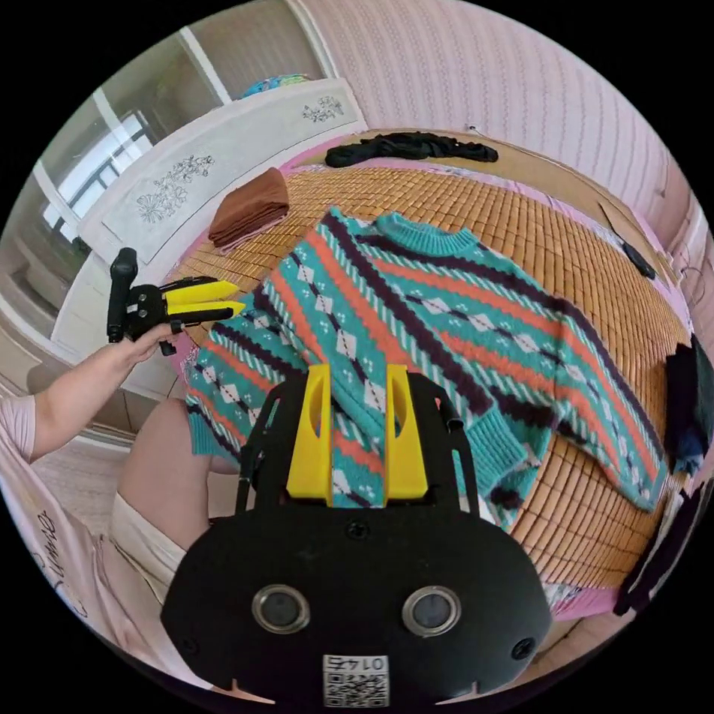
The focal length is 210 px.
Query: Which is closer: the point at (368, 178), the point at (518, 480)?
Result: point at (518, 480)
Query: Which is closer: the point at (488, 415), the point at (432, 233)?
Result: point at (488, 415)
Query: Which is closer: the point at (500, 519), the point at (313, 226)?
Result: point at (500, 519)
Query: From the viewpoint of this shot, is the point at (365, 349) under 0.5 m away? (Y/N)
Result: Y
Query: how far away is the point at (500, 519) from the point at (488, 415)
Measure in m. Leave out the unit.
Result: 0.123
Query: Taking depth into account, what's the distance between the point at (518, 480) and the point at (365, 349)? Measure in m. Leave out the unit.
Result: 0.251
